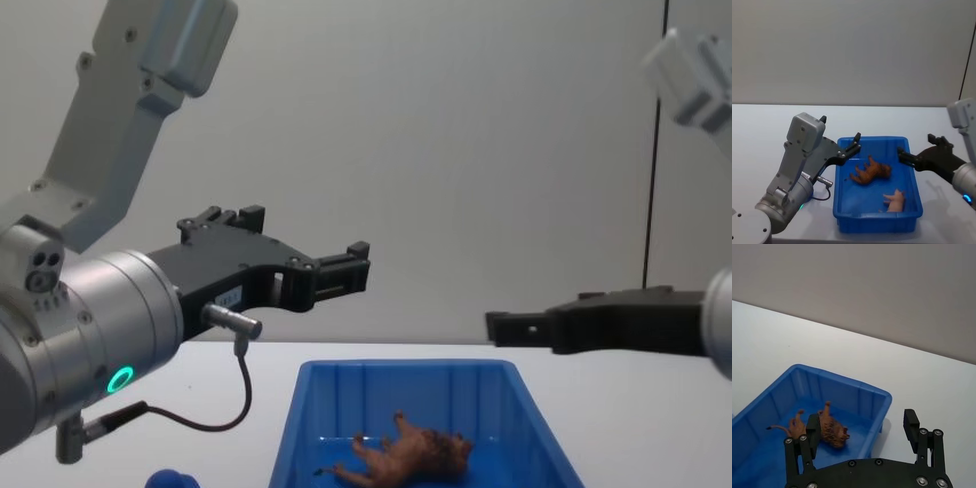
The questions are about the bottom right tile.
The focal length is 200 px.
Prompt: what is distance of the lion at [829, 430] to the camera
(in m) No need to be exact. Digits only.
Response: 0.29

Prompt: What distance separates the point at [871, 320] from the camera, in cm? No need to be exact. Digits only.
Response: 53

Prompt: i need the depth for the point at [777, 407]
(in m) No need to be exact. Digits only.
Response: 0.32

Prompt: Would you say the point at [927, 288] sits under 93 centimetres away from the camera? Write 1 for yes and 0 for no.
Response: 1

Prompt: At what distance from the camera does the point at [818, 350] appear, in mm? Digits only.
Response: 505

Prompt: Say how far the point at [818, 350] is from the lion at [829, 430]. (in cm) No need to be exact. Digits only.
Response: 26

